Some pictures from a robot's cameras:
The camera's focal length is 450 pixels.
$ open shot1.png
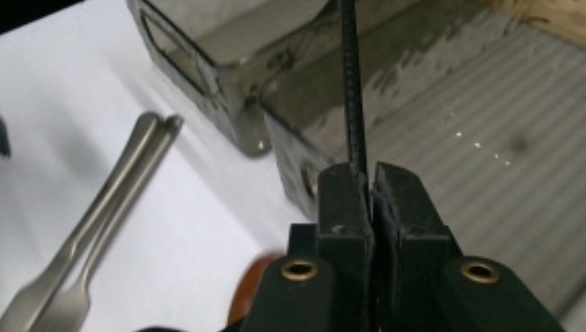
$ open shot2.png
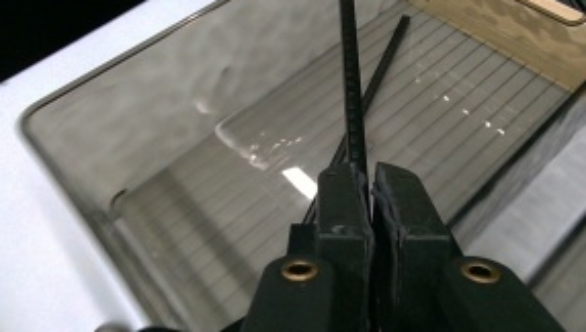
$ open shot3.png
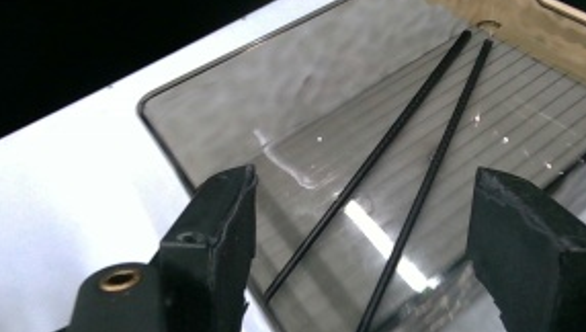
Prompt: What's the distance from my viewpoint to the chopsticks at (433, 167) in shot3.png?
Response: Approximately 0.253 m

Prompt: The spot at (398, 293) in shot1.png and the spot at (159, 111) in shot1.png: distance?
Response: Approximately 0.290 m

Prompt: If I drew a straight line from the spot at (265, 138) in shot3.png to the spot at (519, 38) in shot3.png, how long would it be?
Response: Approximately 0.197 m

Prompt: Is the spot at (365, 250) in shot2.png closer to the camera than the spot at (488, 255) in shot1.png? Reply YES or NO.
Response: YES

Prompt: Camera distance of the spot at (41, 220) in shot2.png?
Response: Approximately 0.255 m

